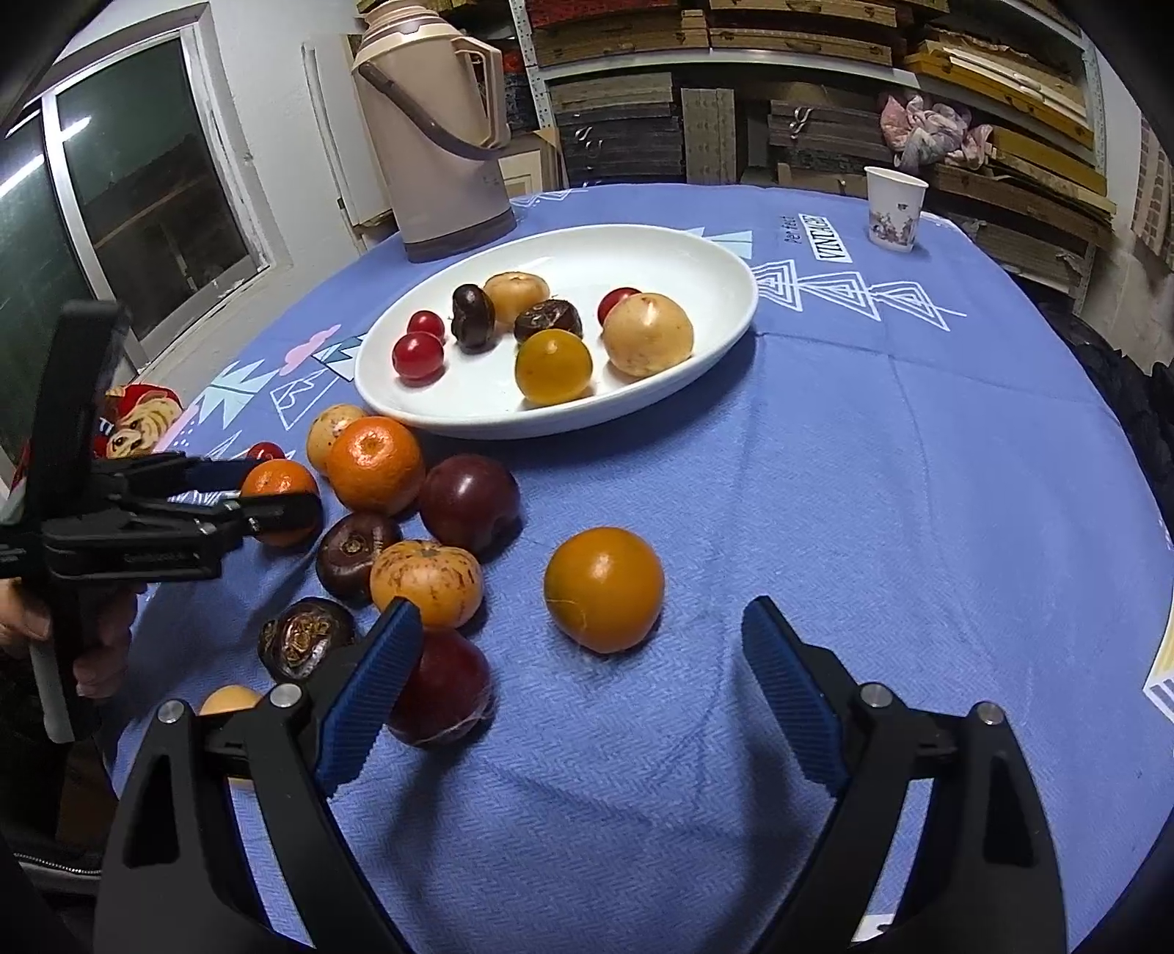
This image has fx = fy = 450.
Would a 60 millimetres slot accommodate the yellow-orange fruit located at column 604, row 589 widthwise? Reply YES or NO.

YES.

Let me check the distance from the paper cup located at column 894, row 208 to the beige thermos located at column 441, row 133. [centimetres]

It's about 48.7 centimetres.

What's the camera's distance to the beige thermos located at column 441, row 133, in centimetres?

Maybe 37.0 centimetres.

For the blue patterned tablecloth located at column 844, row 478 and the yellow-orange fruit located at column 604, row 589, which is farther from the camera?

My answer is the blue patterned tablecloth.

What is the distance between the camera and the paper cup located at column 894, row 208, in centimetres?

Somewhere near 30.7 centimetres.

